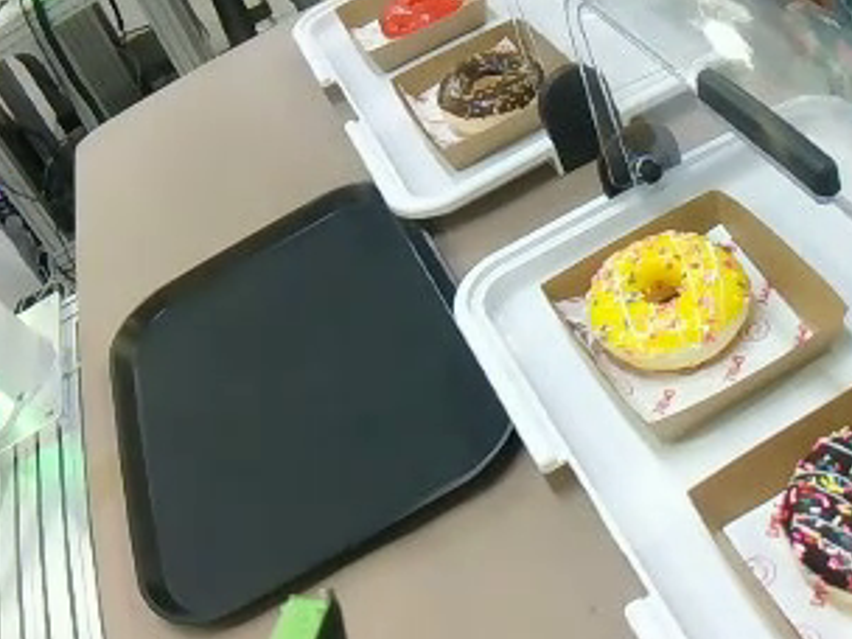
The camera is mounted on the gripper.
(1) What distance is the yellow donut from the camera at (inches)? No need to be exact. Answer in a sentence.
Solution: The depth at the yellow donut is 23 in.
(2) Check whether the width of the yellow donut is under 6.4 in.
Solution: yes
(3) The black tray at pixel (304, 399) to the yellow donut at pixel (671, 295), how far (inches)? No need to be exact. Answer in a sentence.
Solution: The yellow donut at pixel (671, 295) lies at a distance from the black tray at pixel (304, 399) of about 10 in.
